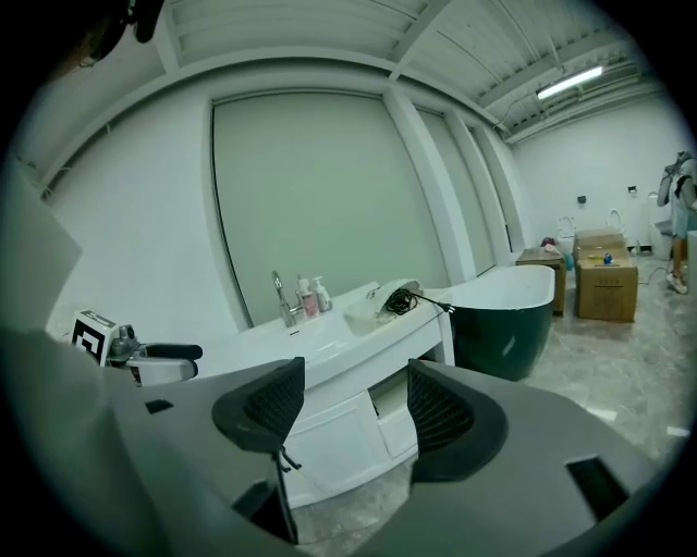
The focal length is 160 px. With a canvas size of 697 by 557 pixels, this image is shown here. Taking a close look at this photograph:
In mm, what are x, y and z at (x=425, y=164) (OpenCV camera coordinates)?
(634, -970, 1169)

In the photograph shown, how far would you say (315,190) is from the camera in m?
0.958

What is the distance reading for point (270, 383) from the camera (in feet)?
0.198

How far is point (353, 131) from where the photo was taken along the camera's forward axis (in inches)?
41.80

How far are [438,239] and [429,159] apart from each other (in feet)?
2.291

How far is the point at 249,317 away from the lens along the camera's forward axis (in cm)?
82.3

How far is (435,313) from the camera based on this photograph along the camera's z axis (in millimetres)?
456

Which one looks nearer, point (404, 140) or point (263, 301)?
point (263, 301)

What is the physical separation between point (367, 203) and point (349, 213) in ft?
0.549

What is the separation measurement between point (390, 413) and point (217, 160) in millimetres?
1559

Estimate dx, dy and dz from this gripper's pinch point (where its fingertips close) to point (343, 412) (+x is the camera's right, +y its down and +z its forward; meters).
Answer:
(-0.012, 0.303, 0.258)

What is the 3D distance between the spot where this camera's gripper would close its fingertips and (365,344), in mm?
288

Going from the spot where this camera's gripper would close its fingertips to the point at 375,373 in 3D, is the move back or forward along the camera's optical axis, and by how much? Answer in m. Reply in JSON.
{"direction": "forward", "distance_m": 0.286}

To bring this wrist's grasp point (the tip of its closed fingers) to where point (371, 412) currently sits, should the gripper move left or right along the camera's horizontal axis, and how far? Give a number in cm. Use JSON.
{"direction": "right", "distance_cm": 6.8}

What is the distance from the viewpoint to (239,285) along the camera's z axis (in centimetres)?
80.9

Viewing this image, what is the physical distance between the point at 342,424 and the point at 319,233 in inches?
36.30

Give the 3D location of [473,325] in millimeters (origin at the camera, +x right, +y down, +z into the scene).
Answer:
(541, 210, 616)

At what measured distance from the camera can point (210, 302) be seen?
63.4cm

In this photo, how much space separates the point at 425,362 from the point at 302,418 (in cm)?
41.5

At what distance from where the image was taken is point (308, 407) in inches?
13.00

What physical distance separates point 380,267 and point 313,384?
894 mm

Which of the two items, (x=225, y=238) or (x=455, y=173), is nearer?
(x=225, y=238)

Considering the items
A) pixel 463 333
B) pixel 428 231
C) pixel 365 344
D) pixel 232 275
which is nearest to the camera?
pixel 365 344

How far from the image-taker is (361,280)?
105.5 centimetres

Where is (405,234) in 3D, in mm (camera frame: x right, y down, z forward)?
(417, -335, 1194)

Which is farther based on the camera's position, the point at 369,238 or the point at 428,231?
the point at 428,231

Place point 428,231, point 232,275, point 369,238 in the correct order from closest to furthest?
1. point 232,275
2. point 369,238
3. point 428,231
